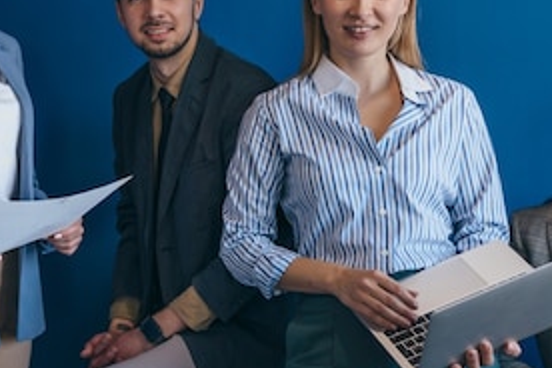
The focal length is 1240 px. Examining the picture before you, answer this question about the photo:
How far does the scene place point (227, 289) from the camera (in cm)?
249

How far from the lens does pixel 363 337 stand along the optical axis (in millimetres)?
2179

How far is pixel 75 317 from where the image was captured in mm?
2946

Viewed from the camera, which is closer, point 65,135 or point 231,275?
point 231,275

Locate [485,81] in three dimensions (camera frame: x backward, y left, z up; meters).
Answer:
(-2.83, -0.47, 0.23)

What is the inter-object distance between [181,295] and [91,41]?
2.33 feet

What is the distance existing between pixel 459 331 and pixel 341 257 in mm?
343

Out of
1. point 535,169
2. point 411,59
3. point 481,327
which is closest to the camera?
point 481,327

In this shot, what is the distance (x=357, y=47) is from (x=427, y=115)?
0.18m

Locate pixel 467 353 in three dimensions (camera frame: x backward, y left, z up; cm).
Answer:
(-211, -32, -29)

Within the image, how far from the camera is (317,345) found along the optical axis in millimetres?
2214

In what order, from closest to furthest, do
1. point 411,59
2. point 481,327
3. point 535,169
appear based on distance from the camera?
point 481,327 → point 411,59 → point 535,169

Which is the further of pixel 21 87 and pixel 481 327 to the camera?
pixel 21 87

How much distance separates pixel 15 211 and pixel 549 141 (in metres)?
1.29

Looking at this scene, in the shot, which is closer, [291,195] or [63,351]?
[291,195]

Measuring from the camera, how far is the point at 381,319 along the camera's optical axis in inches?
82.4

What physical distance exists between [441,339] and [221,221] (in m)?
0.72

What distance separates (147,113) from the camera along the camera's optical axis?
264 centimetres

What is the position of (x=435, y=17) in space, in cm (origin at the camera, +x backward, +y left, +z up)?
(-282, -35, 37)

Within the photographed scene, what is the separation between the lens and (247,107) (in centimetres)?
256

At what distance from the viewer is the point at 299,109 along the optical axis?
232 centimetres

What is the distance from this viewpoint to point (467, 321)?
1969 mm

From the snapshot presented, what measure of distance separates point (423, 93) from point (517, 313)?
0.48 m
